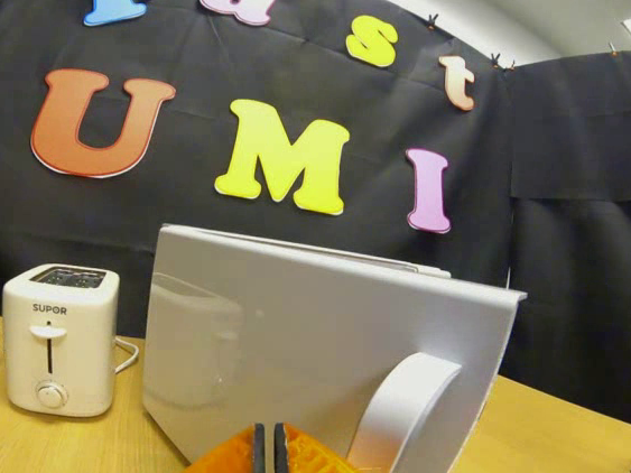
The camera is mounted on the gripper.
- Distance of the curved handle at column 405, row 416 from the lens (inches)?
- About 4.4 in from the camera.
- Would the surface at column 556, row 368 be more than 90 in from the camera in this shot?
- No.
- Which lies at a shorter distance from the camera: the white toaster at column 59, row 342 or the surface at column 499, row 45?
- The white toaster at column 59, row 342 is the nearer one.
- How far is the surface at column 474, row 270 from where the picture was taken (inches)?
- Maybe 43.5 in.
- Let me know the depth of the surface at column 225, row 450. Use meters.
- Around 0.106 m.
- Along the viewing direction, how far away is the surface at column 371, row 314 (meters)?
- Roughly 0.153 m.
